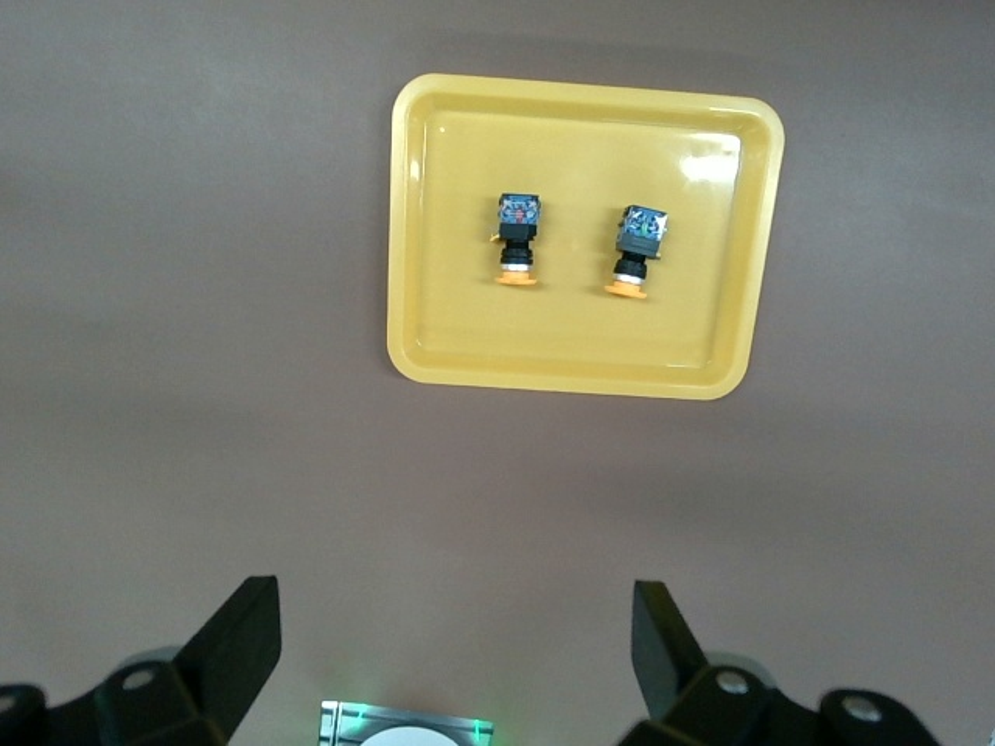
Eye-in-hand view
From fingertips to the yellow tray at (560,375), what's the distance (cm)?
40.8
